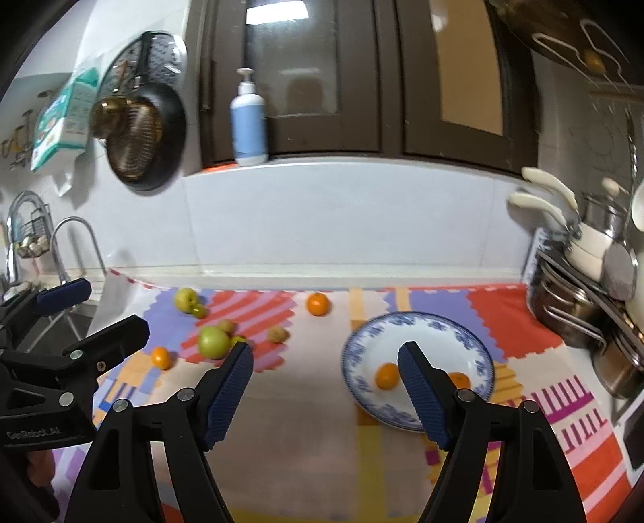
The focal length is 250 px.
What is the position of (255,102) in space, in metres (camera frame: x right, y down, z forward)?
(-0.118, -0.294, 0.331)

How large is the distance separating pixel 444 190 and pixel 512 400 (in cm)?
35.2

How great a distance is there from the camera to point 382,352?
33.8 cm

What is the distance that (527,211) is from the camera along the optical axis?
14.86 inches

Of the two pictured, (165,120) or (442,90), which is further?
(442,90)

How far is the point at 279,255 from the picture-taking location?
45.9cm

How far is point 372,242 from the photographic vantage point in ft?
1.437

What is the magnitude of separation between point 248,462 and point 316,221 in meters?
0.373

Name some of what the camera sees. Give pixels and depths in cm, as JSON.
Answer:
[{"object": "blue-rimmed plate", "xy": [418, 322], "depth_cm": 38.2}, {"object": "patterned mat", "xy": [322, 443], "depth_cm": 22.2}]

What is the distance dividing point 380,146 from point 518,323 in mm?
429

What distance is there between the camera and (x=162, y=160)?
0.338m

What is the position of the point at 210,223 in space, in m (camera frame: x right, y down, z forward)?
(-0.220, -0.102, 0.431)

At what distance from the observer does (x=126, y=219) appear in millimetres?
425

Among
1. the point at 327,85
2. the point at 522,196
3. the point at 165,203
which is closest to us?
the point at 522,196

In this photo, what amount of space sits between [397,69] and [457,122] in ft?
0.520

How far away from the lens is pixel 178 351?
337mm

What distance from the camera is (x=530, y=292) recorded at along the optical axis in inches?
16.12

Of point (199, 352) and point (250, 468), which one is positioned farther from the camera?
point (199, 352)
